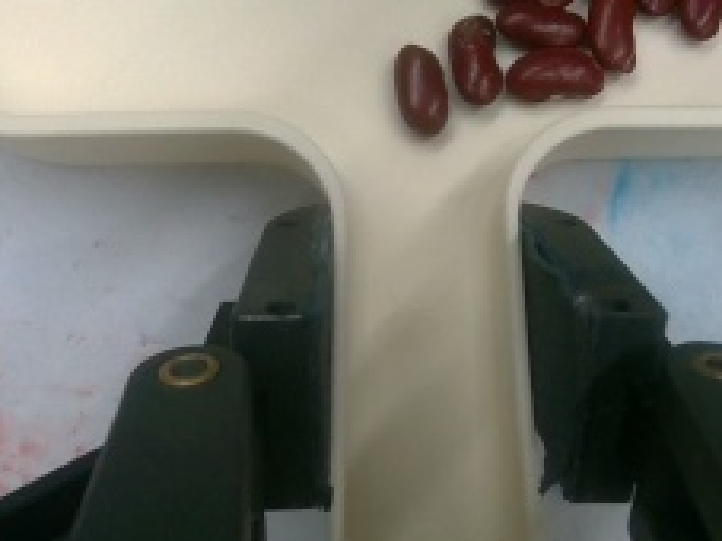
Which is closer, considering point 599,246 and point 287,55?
point 599,246

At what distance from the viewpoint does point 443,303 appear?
0.317 feet

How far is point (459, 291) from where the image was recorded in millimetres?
97

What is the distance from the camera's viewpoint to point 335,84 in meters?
0.106

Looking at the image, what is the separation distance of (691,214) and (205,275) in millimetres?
79

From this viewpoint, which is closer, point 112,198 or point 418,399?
point 418,399

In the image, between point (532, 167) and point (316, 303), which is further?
point (532, 167)

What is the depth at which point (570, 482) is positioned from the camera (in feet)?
0.222

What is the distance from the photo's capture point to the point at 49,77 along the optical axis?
0.108 meters

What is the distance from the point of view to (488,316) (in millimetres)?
95

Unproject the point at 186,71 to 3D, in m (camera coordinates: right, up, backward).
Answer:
(-0.027, 0.030, -0.108)

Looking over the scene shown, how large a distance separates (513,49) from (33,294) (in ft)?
0.279

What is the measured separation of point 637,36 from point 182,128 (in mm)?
69

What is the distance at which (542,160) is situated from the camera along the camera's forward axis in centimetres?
9.2

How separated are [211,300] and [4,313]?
33 millimetres

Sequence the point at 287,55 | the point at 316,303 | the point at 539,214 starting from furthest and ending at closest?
the point at 287,55
the point at 539,214
the point at 316,303

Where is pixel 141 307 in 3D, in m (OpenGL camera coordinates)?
(-0.035, -0.006, -0.111)

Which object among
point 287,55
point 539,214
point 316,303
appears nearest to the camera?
point 316,303

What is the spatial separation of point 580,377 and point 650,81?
0.062 metres

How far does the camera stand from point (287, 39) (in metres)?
0.108

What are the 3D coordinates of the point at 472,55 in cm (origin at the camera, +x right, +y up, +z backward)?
(1.6, 3.1, -10.1)

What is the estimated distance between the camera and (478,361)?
0.094 meters

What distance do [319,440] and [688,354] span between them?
34 millimetres
